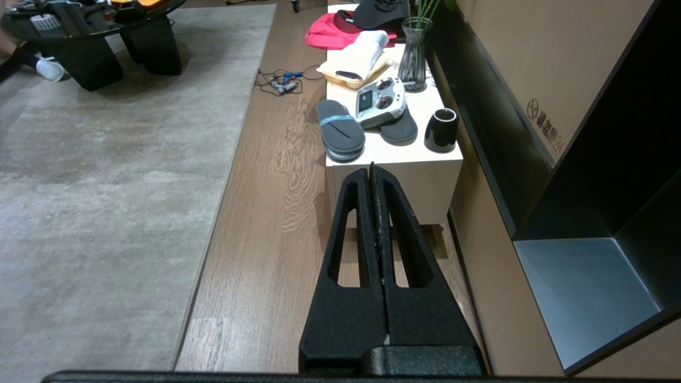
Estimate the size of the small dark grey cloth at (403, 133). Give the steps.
Physical span ≈ 8.2 cm
Edge pixels: (393, 120), (409, 142)
Span in pixels = √((409 − 393)² + (142 − 120)²) = 27 px
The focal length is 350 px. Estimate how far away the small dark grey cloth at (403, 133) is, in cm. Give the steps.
Distance = focal length × physical span / span in pixels = 350 × 8.2 / 27 = 106.3 cm
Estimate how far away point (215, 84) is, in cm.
198.6
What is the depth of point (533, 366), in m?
0.70
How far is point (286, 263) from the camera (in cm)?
119.5
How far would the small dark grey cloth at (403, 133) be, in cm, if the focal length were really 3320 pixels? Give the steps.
Distance = focal length × physical span / span in pixels = 3320 × 8.2 / 27 = 1008.3 cm
